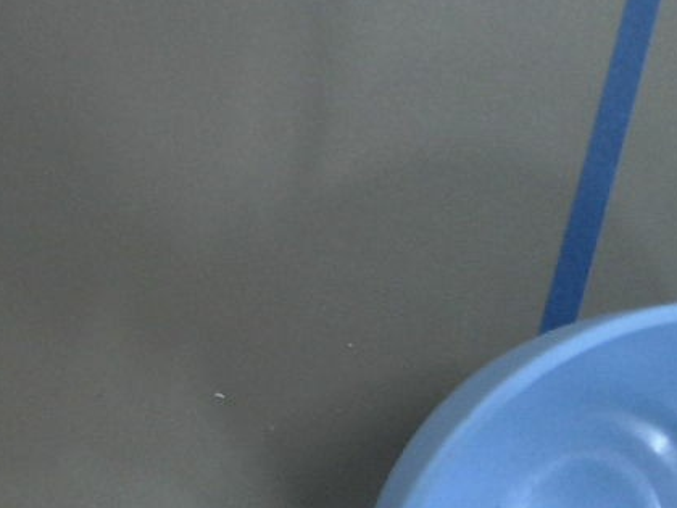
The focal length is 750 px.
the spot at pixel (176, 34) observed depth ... 0.181 meters.
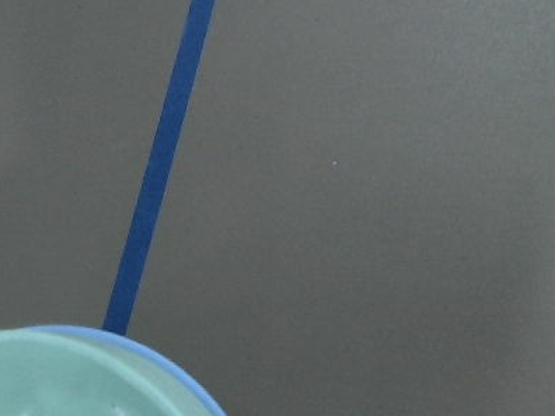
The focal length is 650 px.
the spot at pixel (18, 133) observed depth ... 0.263 meters.
